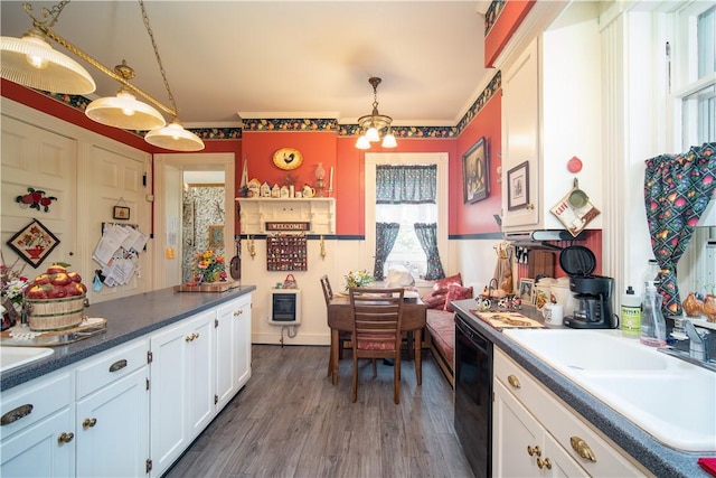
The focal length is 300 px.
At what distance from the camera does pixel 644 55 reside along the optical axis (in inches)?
51.5

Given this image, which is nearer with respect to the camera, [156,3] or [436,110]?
[156,3]

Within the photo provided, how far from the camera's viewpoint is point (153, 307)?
1888mm

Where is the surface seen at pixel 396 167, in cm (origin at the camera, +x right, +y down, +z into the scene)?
(54, -101, 419)

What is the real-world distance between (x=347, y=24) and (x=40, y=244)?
3457 mm

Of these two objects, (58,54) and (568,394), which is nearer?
(568,394)

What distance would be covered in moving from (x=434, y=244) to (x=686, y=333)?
3.08 meters

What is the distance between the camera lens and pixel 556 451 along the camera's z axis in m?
0.93

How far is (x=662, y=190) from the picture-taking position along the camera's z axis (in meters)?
1.19

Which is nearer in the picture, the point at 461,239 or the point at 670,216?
the point at 670,216

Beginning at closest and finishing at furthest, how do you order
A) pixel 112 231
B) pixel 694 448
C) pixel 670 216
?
pixel 694 448
pixel 670 216
pixel 112 231

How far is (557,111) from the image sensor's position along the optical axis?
1465 millimetres

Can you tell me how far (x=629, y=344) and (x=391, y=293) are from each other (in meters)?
1.62

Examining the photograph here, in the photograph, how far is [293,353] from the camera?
3.62m

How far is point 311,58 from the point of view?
106 inches

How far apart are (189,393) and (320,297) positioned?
84.7 inches

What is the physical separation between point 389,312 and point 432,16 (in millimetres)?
2282

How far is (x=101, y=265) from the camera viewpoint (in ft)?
11.5

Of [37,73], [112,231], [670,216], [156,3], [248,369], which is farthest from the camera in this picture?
[112,231]

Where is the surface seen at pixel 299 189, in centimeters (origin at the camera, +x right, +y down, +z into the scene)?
(-77, -65, 389)

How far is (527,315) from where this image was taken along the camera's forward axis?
5.67 feet

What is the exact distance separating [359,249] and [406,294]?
1378 millimetres

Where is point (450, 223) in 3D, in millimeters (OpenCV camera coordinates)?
(1279, -217, 4113)
